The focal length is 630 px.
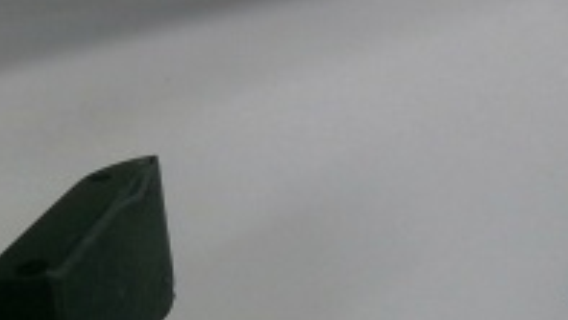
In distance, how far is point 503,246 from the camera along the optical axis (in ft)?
0.722

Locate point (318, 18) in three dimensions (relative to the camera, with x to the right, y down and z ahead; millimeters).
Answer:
(15, -57, 262)

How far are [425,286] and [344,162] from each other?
0.053 metres

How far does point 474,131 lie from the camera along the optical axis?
0.813 feet

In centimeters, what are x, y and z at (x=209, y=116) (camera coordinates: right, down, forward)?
(-2.6, -1.5, 22.4)

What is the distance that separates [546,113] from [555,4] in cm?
7.3

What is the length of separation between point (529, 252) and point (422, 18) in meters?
0.114

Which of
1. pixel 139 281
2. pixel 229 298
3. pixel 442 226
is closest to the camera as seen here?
pixel 139 281

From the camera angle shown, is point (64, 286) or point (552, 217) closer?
point (64, 286)

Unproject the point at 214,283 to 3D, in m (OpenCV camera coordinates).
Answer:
(-0.021, 0.038, 0.191)

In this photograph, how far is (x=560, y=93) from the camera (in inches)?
10.64

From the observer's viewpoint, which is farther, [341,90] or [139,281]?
[341,90]

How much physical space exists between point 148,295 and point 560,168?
0.656 feet

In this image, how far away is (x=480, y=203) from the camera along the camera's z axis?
0.229 m

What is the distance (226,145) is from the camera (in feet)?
0.720

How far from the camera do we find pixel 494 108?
0.257 metres

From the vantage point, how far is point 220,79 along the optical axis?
23.4 cm

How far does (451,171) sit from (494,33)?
0.084 meters

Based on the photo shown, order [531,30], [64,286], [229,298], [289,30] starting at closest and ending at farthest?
1. [64,286]
2. [229,298]
3. [289,30]
4. [531,30]

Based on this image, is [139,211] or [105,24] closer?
[139,211]

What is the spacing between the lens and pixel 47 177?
0.200m

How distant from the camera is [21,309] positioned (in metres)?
0.074

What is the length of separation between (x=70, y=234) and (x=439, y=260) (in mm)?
155
